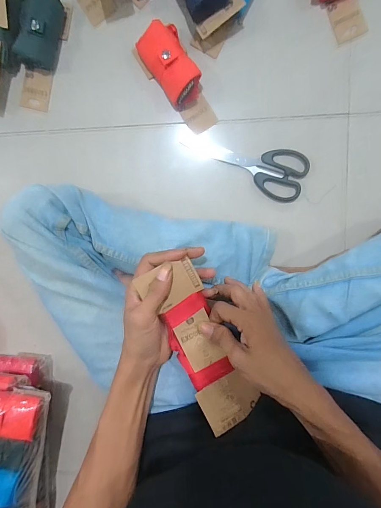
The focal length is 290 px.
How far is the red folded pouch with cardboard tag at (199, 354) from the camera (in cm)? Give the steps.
Edges: (156, 267), (241, 421)
Physical span ≈ 20.8 cm
Span in the image = √((241 - 156)² + (421 - 267)²) = 176 px
Depth = focal length × physical span / span in the image = 290 × 20.8 / 176 = 34.3 cm
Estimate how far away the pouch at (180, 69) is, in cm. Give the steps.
Edges: (147, 27), (206, 130)
Physical span ≈ 17.4 cm
Span in the image = √((206 - 147)² + (130 - 27)²) = 119 px
Depth = focal length × physical span / span in the image = 290 × 17.4 / 119 = 42.4 cm
